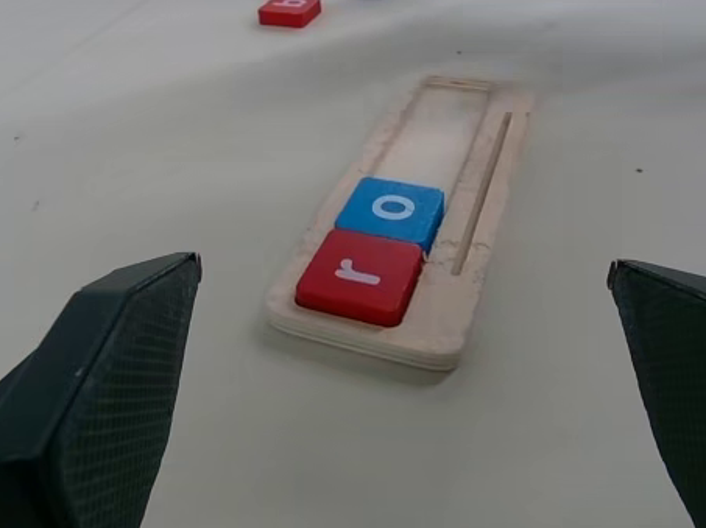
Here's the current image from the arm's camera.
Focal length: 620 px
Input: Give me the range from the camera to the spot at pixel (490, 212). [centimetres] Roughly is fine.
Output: Around 20 centimetres.
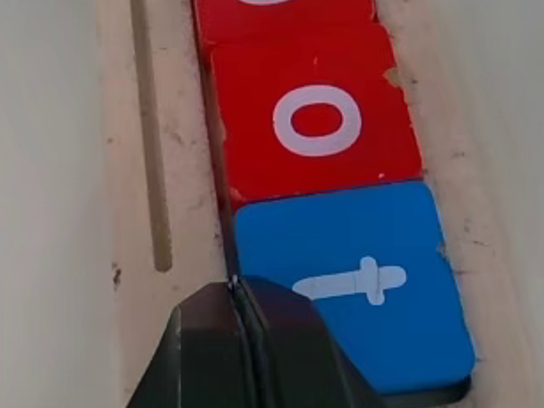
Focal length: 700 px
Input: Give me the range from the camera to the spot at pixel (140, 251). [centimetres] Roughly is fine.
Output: Around 12 centimetres.
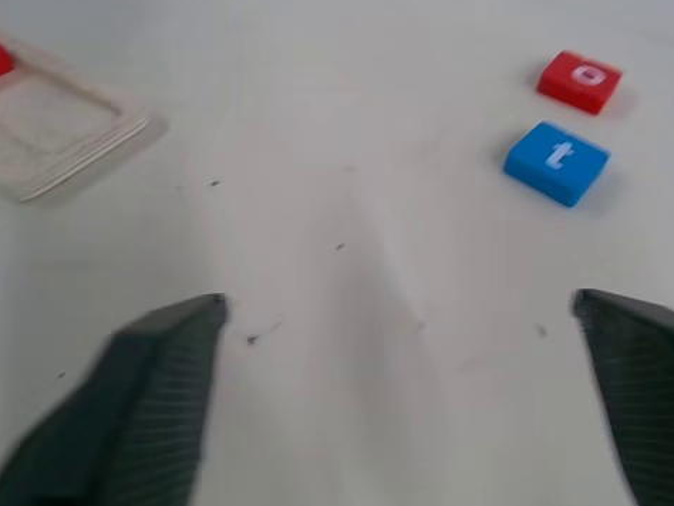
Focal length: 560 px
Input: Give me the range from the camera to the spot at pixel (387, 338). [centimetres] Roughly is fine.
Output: Around 17 centimetres.
